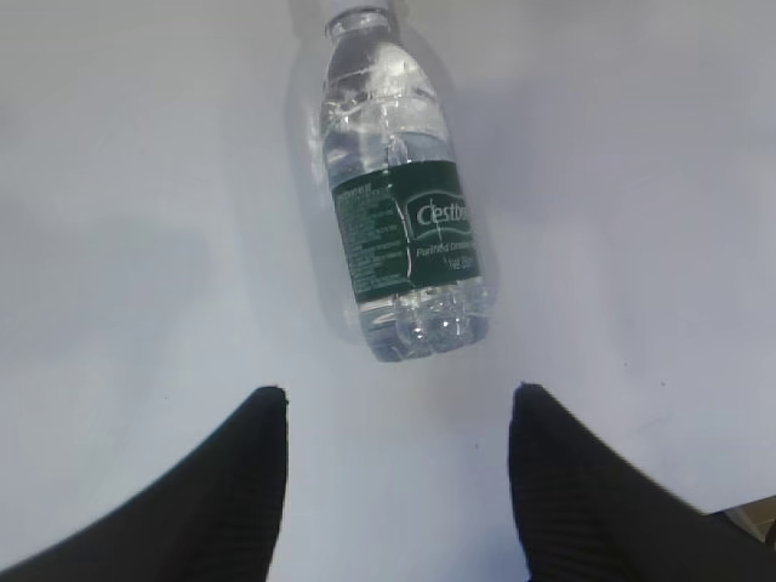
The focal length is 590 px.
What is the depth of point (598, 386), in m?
0.310
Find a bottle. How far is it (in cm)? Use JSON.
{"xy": [400, 203], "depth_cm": 25.0}
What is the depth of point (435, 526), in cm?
30.0
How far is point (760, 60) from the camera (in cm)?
32.5
